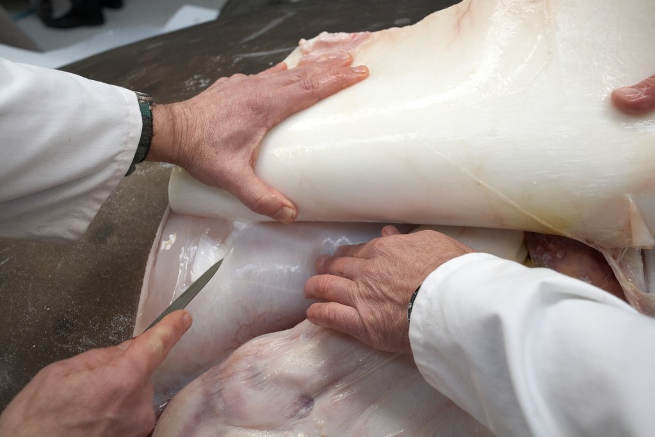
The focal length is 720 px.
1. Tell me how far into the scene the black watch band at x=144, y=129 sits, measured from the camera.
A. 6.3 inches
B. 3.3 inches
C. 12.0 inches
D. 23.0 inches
D
